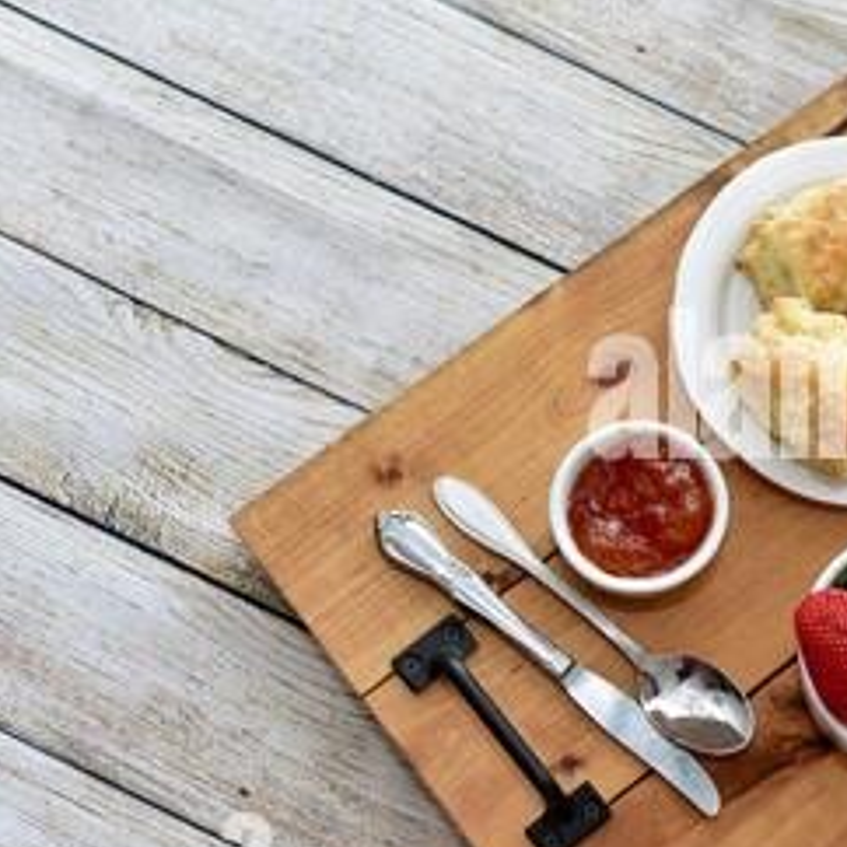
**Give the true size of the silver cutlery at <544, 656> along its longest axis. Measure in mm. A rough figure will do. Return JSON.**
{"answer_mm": 190}

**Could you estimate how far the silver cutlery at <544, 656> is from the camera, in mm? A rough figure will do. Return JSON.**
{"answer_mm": 1139}

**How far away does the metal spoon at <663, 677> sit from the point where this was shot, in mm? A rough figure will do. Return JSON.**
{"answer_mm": 1141}

